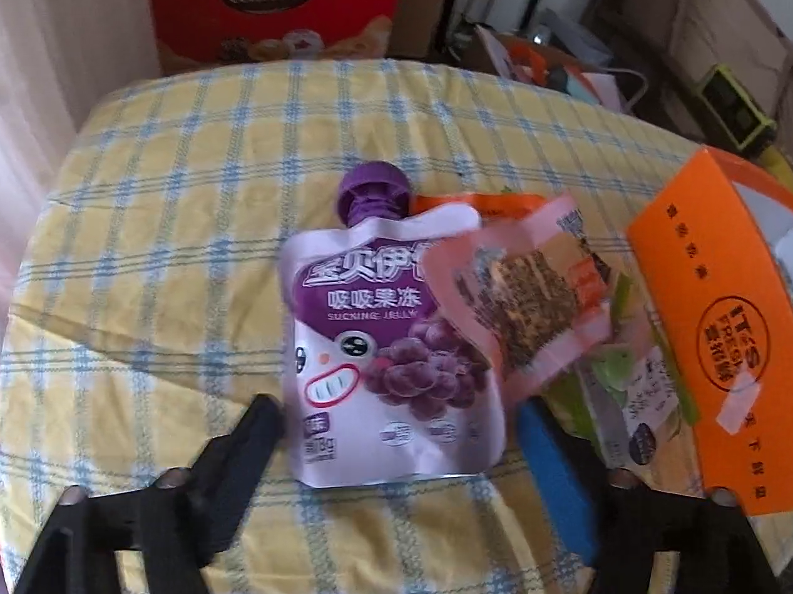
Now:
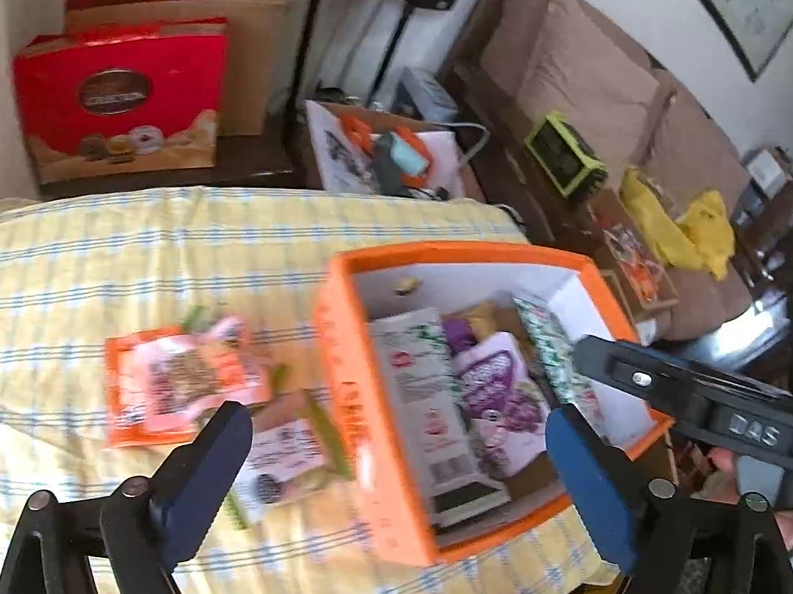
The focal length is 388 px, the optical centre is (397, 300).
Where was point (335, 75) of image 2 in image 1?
[478, 12]
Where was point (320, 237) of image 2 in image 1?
[595, 143]
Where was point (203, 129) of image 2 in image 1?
[374, 38]
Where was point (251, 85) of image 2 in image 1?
[419, 2]
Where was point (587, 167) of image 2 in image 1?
[761, 124]
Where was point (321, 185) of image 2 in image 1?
hidden
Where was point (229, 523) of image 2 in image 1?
hidden
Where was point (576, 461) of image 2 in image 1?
on the gripper
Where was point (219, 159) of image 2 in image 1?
hidden
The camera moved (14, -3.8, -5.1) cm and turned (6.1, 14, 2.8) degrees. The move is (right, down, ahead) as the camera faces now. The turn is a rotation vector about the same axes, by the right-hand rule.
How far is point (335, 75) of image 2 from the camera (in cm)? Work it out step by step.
In image 1: (478, 12)
Lens distortion: too large to triangulate
Depth by eye ≈ 91.3 cm
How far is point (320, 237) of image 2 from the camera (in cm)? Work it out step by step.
In image 1: (595, 143)
Lens distortion: too large to triangulate
Depth by eye ≈ 32.4 cm
